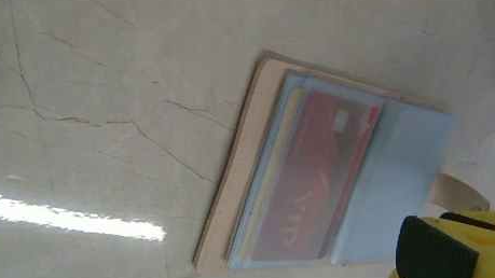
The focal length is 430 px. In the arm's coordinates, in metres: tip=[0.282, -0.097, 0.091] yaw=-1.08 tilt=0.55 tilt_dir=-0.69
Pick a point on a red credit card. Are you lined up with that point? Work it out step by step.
Red credit card: at (316, 175)
Where the gripper would land: (89, 131)
Gap right in the picture ≈ 0.107 m
Gap up in the picture ≈ -0.040 m
Picture right, in the arm's axes = (cos(yaw), sin(yaw)) = (cos(-1.08), sin(-1.08)) = (0.471, -0.882)
Picture up, in the arm's axes = (-sin(yaw), cos(yaw)) = (0.882, 0.471)
Move = gap right × picture right + gap up × picture up = 0.107 × (0.471, -0.882) + (-0.040) × (0.882, 0.471) = (0.015, -0.113) m
Target = tip + move = (0.282, -0.097) + (0.015, -0.113) = (0.297, -0.210) m
Length of the move = √(0.015² + (-0.113)²) = 0.114 m
Lined up (within 0.02 m)? 0.114 ≥ 0.02, so no
